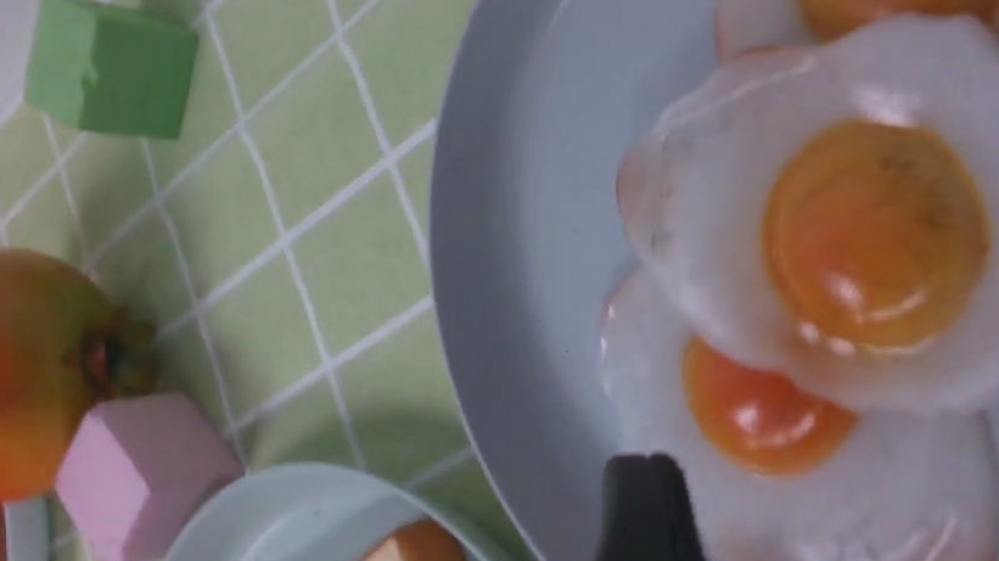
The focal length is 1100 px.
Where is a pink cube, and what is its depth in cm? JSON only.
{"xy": [147, 464], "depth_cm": 32.0}
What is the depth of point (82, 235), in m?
0.396
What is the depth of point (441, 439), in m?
0.289
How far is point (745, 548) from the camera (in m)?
0.227
